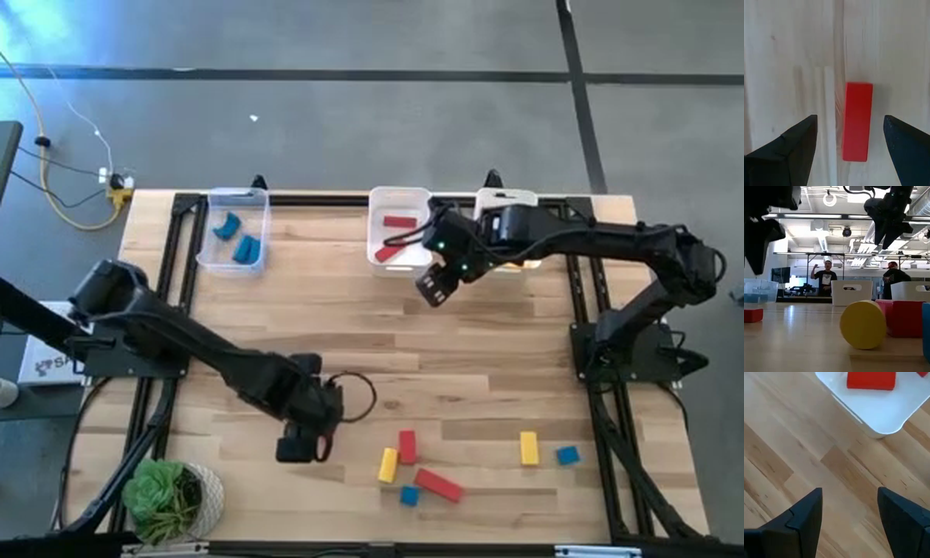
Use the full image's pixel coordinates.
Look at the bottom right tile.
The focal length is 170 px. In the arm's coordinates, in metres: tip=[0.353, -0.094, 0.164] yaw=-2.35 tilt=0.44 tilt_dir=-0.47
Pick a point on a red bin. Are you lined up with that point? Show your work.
Red bin: at (889, 407)
Spot straight below the gripper: (856, 483)
Gap right in the image ≈ 0.055 m
Gap up in the image ≈ 0.125 m
Image right, in the arm's axes = (cos(yaw), sin(yaw)) = (cos(-2.35), sin(-2.35)) = (-0.703, -0.711)
Image up, in the arm's axes = (-sin(yaw), cos(yaw)) = (0.711, -0.703)
Move = gap right × image right + gap up × image up = 0.055 × (-0.703, -0.711) + 0.125 × (0.711, -0.703) = (0.050, -0.127) m
Goal = tip + move = (0.353, -0.094) + (0.050, -0.127) = (0.403, -0.221) m
Distance to move = √(0.050² + (-0.127)²) = 0.136 m
Lined up (within 0.02 m)? 0.136 ≥ 0.02, so no
